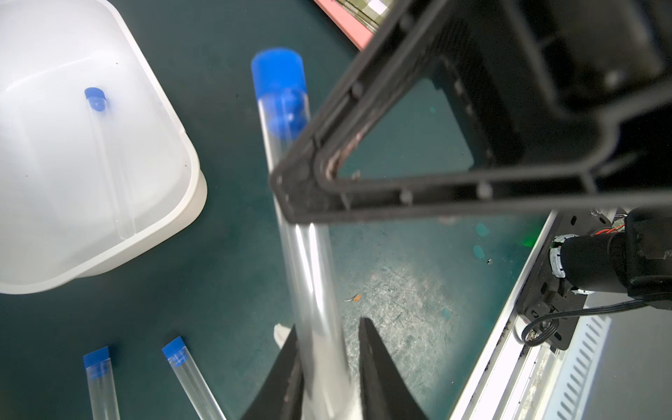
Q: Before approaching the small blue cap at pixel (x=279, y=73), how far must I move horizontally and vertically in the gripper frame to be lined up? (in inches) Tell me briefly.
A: It's 0.6 in left and 3.5 in up.
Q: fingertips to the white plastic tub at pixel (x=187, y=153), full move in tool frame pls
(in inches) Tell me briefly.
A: Go 4.8 in left, 1.3 in up and 5.3 in forward.
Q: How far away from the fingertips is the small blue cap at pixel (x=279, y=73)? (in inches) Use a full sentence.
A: Measured at the fingertips, my distance to the small blue cap at pixel (x=279, y=73) is 3.6 in.
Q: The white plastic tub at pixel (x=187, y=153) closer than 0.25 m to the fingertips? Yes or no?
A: Yes.
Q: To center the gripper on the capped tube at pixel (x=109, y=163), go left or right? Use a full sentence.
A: To bring the tool in line with the capped tube at pixel (x=109, y=163), nudge it left.
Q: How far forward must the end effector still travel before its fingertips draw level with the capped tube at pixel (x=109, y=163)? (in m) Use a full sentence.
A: The approach-axis offset between the TCP and the capped tube at pixel (x=109, y=163) is 0.175 m.
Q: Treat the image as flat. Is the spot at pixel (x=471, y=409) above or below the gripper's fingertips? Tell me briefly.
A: The spot at pixel (x=471, y=409) appears below the gripper's fingertips in the image.
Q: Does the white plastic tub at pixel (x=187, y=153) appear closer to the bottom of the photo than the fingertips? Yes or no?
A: No.
